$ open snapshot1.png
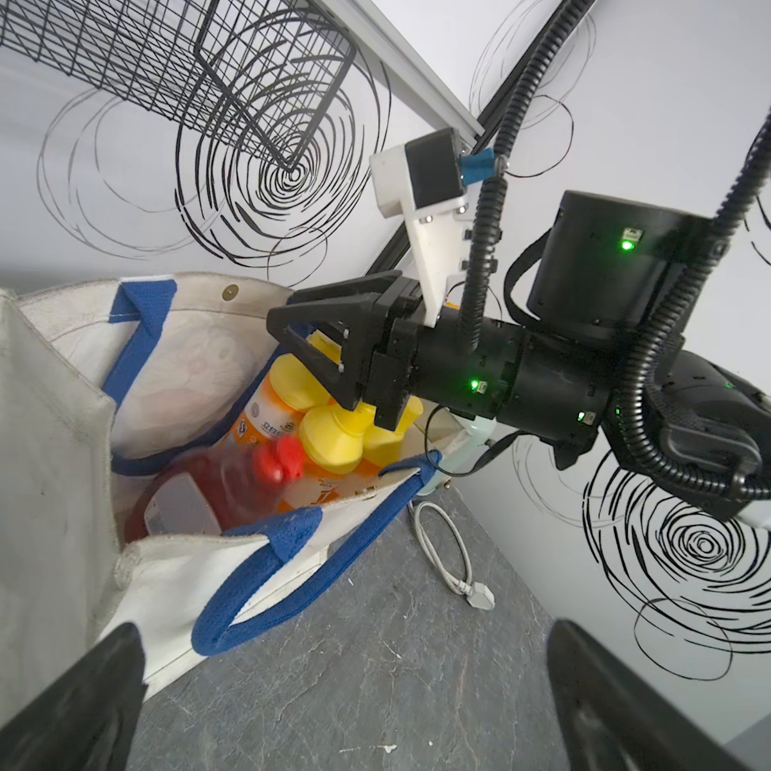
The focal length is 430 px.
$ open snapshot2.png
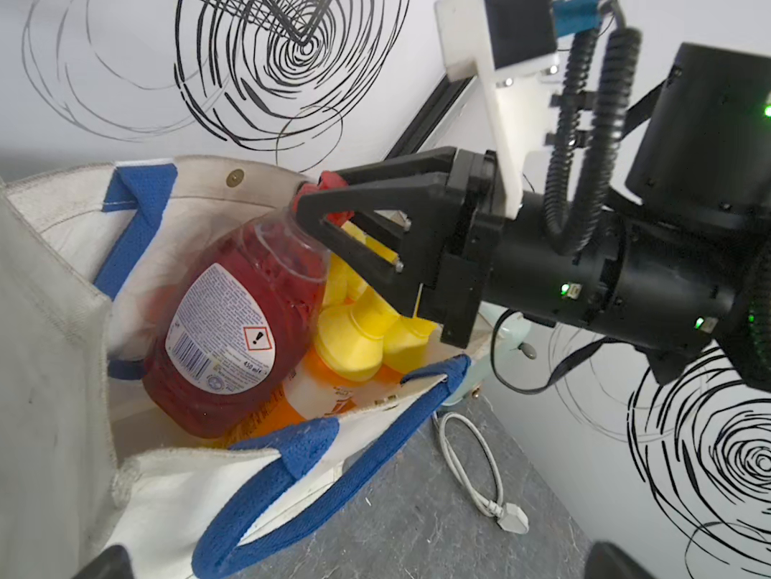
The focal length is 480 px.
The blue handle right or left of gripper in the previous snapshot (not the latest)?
left

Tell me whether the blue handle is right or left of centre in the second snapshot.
left

